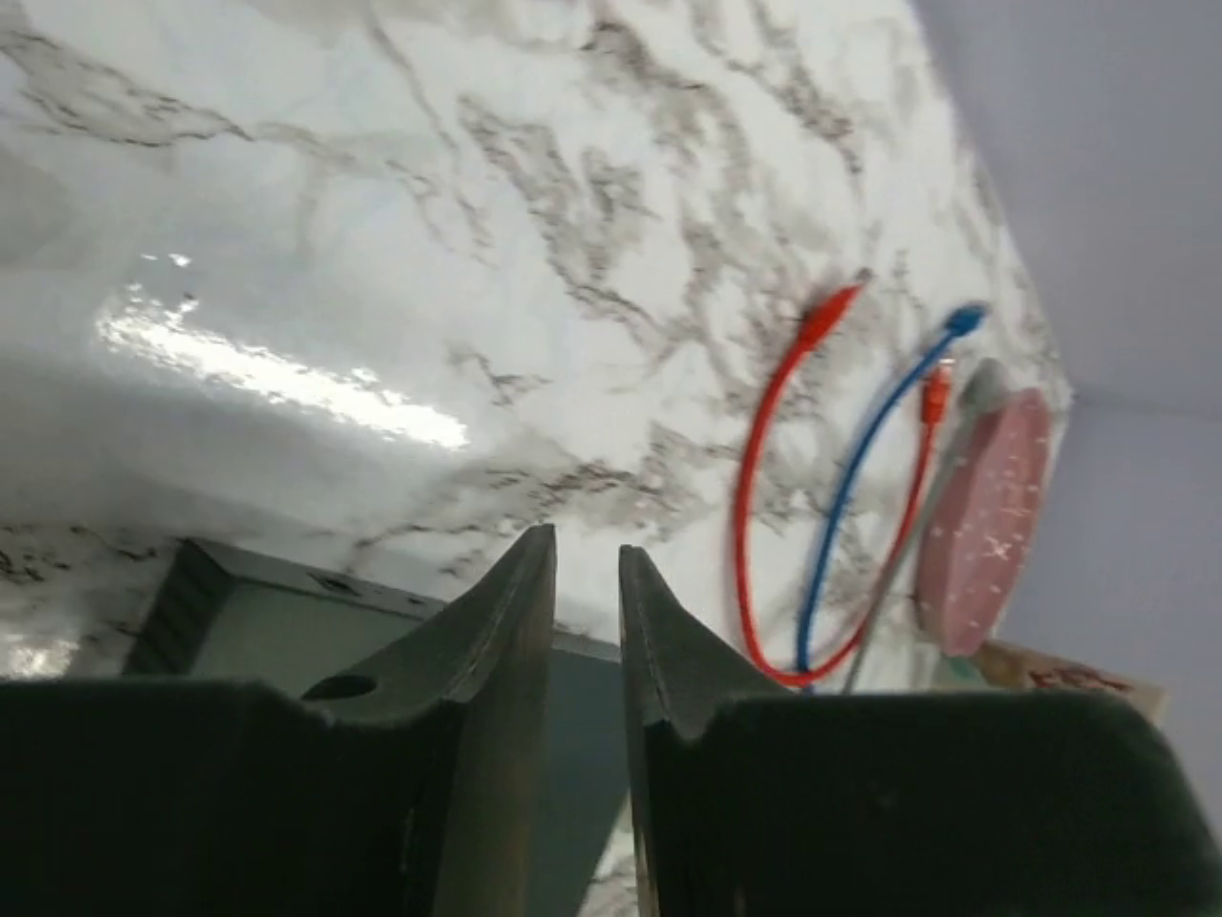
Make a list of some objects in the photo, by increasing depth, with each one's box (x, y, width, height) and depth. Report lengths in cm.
blue cable: [796, 304, 189, 368], 41.8 cm
gray cable: [842, 359, 166, 336], 48.0 cm
pink oval object: [916, 388, 136, 267], 55.1 cm

